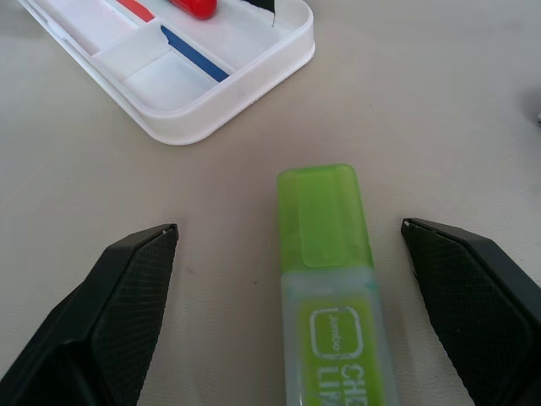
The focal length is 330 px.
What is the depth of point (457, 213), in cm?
10.1
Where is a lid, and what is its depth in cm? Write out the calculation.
Position in the image: (324, 234)
Endpoints: (279, 221), (362, 214)
Size in the image = √((362 - 279)² + (221 - 214)²) = 83 px
Actual size ≈ 2.2 cm
Distance from the camera = focal length · actual size / size in the image = 330 · 2.2 / 83 = 8.7 cm
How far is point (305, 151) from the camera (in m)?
0.119
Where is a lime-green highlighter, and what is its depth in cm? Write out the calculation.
Position in the image: (335, 342)
Endpoints: (282, 289), (376, 284)
Size in the image = √((376 - 282)² + (289 - 284)²) = 94 px
Actual size ≈ 2.2 cm
Distance from the camera = focal length · actual size / size in the image = 330 · 2.2 / 94 = 7.7 cm
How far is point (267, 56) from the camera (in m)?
0.119
